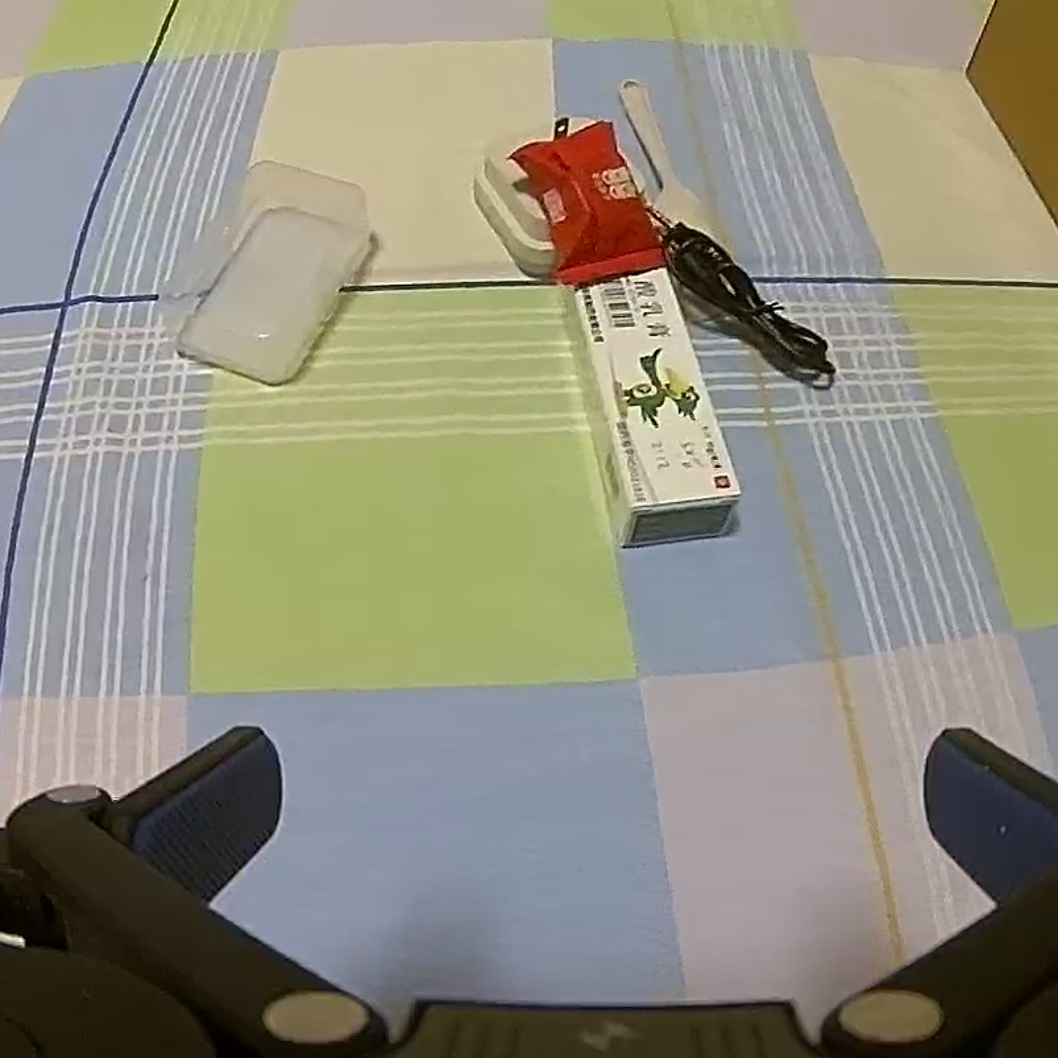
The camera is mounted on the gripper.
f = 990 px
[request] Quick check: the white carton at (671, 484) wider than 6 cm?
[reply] No
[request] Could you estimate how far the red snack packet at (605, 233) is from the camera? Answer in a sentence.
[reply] The red snack packet at (605, 233) sits 36.8 cm from the camera.
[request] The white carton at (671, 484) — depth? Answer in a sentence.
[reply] The white carton at (671, 484) is at a depth of 32.8 cm.
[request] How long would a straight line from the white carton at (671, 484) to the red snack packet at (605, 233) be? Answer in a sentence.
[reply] Measured in 3D, the distance from the white carton at (671, 484) to the red snack packet at (605, 233) is 10.7 cm.
